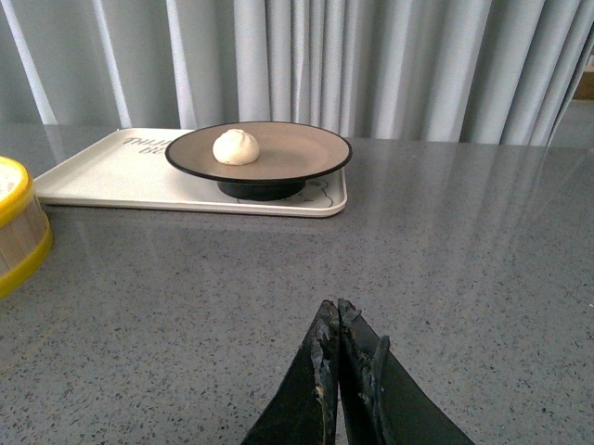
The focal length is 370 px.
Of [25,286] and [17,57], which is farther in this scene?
[17,57]

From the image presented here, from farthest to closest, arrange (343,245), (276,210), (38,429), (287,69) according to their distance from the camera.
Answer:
1. (287,69)
2. (276,210)
3. (343,245)
4. (38,429)

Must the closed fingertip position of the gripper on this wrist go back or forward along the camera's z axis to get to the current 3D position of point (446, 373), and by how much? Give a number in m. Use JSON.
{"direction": "forward", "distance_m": 0.136}

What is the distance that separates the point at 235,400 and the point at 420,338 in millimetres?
134

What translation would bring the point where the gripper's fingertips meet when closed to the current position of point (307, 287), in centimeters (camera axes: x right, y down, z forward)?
(0.1, 2.8, 20.9)

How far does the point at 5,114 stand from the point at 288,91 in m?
0.572

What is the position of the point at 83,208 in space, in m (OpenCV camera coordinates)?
(-0.247, -0.022, 0.423)

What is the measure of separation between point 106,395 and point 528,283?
0.335m

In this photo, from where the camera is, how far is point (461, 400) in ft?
0.722

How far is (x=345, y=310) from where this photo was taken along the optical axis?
9.2 cm

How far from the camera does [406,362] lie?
0.243 meters

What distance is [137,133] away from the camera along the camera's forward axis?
0.655 meters

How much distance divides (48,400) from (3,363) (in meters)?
0.051

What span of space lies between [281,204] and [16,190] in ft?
0.826

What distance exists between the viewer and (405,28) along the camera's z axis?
57.4 centimetres

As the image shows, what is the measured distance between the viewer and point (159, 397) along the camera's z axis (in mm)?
218

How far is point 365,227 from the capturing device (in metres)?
0.398

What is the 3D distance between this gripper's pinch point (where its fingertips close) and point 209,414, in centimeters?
15.0

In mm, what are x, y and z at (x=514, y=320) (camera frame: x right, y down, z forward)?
(165, 71, 279)

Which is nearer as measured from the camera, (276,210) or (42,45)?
(276,210)

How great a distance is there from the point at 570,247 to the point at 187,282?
0.377m

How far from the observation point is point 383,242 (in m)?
0.372

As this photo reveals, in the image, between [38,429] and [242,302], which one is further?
[242,302]

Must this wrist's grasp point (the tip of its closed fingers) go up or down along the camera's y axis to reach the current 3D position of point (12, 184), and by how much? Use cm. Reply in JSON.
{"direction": "up", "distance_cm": 6.3}

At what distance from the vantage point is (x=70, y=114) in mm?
708

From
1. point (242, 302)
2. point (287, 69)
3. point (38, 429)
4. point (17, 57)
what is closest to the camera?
point (38, 429)

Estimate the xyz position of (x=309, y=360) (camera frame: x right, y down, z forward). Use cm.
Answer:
(0.2, 2.7, 7.4)
